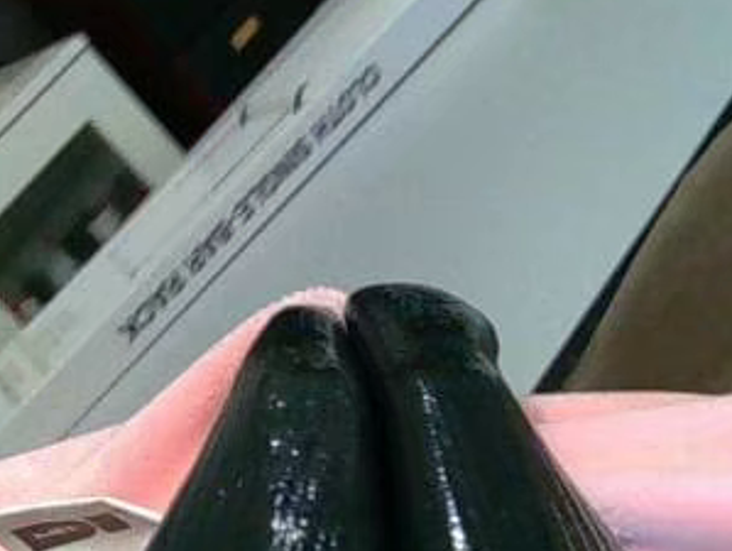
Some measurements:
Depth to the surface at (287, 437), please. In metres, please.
0.070
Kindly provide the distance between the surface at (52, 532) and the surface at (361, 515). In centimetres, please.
5.7
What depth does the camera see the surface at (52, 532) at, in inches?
4.3
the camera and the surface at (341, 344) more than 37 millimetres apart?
Yes
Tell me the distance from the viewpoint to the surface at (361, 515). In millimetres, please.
66
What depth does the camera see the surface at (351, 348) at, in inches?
3.4
